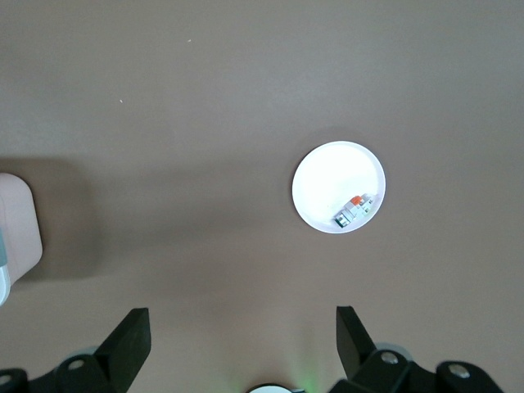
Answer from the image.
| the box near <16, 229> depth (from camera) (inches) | 21.6 |
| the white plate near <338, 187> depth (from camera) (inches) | 24.9 |
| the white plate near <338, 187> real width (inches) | 7.4 |
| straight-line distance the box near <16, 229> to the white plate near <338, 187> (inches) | 23.3 |
